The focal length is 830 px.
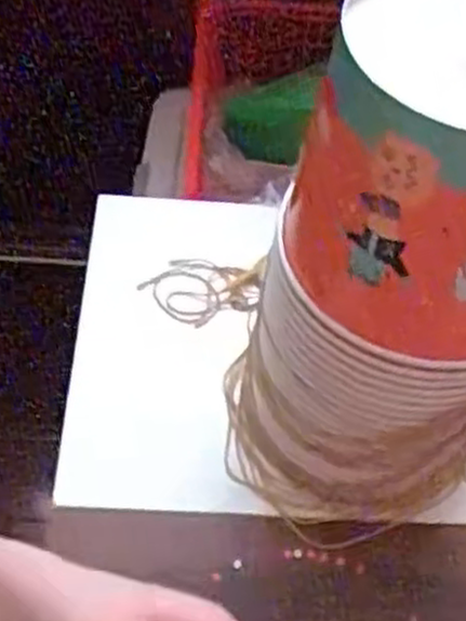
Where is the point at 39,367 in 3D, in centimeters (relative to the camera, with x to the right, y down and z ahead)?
(-16.2, 4.9, 69.5)

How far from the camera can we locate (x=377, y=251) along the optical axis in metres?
0.381

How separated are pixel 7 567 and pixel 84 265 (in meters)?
0.364

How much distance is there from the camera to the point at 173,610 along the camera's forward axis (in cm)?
29.8

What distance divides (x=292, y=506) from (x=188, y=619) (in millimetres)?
245

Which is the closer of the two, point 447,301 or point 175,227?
point 447,301

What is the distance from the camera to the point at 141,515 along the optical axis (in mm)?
528

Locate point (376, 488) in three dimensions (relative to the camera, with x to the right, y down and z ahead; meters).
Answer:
(0.095, 0.117, 0.534)

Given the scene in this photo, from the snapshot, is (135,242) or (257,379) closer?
(257,379)

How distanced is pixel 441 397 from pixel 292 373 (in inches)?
3.58

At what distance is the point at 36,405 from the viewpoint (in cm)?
71.0

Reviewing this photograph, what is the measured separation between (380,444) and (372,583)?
0.327 ft

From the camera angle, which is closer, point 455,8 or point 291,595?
point 455,8

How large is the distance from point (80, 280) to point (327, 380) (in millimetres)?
272

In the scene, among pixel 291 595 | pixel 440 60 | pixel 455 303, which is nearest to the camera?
pixel 455 303

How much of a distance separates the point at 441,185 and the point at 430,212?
1.5 centimetres

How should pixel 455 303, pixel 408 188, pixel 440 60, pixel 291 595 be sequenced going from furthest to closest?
pixel 291 595, pixel 440 60, pixel 455 303, pixel 408 188

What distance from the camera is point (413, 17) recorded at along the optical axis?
41.1cm

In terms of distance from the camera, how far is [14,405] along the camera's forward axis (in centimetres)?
70.8

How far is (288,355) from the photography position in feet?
1.591

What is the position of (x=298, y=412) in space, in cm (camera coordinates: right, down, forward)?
(4.0, 6.3, 50.0)

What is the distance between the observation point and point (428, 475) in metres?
0.524

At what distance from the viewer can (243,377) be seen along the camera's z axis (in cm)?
59.7
